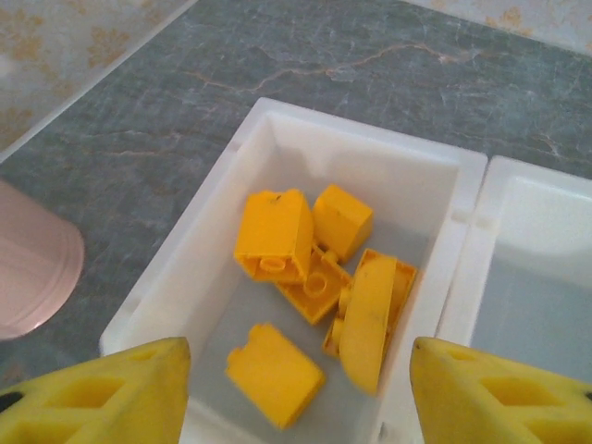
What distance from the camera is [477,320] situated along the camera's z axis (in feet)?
0.66

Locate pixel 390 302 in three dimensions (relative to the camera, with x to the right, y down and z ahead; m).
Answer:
(0.045, 0.042, 0.180)

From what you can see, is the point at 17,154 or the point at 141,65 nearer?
the point at 17,154

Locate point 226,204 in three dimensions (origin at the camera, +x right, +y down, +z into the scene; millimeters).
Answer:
(-37, -7, 183)

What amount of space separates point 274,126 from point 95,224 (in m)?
0.17

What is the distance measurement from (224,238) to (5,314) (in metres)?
0.15

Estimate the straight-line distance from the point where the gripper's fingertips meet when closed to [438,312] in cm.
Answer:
6.6

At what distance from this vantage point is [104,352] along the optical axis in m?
0.15

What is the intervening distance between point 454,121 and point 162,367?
264mm

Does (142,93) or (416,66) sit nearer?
(416,66)

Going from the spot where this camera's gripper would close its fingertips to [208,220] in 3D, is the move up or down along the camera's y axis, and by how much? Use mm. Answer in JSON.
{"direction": "up", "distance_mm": 34}

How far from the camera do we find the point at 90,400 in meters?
0.07

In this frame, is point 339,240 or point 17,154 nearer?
point 339,240

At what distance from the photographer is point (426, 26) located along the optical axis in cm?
32.3

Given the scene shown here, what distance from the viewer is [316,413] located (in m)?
0.19

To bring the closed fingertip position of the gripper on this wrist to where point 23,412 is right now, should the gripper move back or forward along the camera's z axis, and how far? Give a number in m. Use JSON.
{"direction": "back", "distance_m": 0.035}

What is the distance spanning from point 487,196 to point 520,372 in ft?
0.32

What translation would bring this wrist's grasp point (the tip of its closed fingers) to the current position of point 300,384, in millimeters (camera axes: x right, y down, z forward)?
(0, 43, 76)

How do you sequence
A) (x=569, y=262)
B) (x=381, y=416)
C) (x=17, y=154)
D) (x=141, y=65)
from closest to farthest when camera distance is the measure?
(x=381, y=416), (x=569, y=262), (x=17, y=154), (x=141, y=65)

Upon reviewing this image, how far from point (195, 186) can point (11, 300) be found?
0.435ft

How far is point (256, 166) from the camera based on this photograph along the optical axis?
0.656 feet

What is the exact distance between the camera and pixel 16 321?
0.738 ft

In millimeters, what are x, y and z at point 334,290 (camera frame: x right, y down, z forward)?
(19, 38, 193)

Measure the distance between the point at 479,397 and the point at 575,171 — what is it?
0.791 ft

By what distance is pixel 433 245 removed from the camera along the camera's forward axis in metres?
0.15

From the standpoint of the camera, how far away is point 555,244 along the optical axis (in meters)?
0.18

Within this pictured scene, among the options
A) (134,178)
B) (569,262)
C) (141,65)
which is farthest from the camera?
(141,65)
